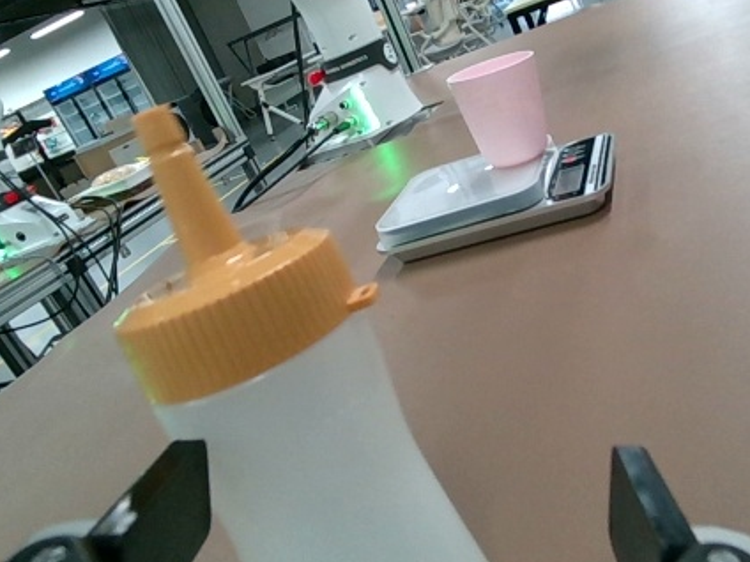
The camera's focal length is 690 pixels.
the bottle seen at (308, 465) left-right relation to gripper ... Left
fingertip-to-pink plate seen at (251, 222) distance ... Not in this picture
